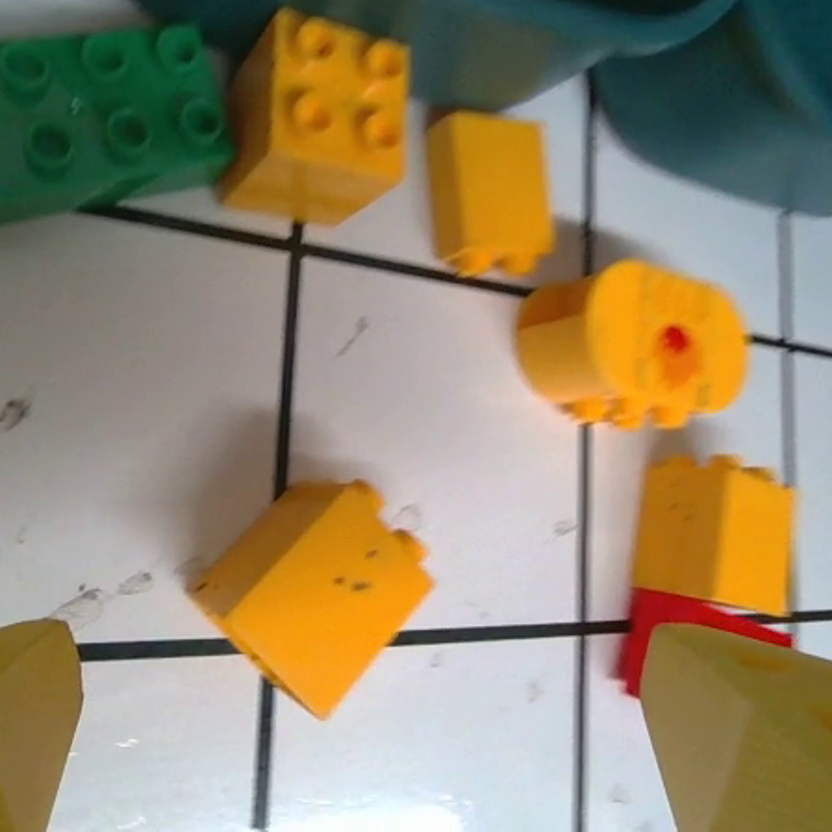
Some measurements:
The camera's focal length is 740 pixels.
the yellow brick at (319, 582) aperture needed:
0.04 m
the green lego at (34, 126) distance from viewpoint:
0.14 m
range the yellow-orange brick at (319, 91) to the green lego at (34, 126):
0.06 m
